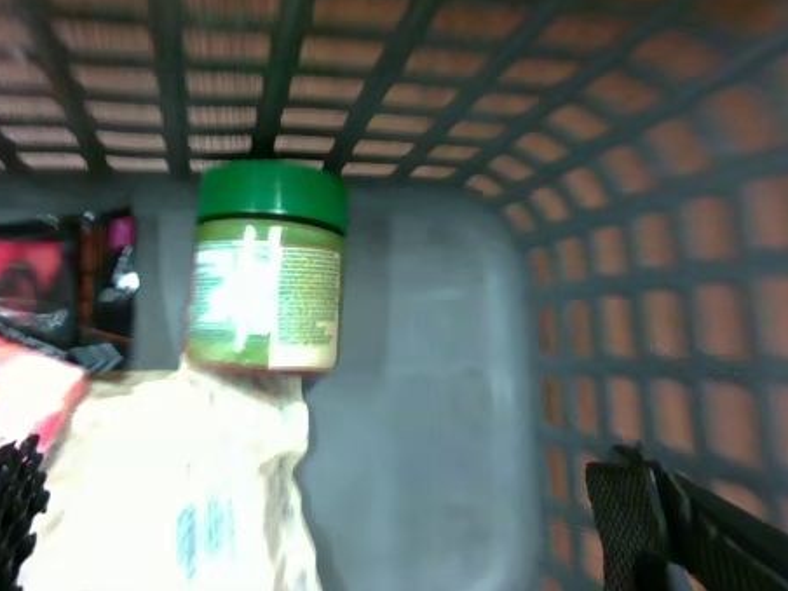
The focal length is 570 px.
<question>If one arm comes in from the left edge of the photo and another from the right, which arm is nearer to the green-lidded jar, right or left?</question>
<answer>left</answer>
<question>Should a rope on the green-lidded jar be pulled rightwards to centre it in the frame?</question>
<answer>yes</answer>
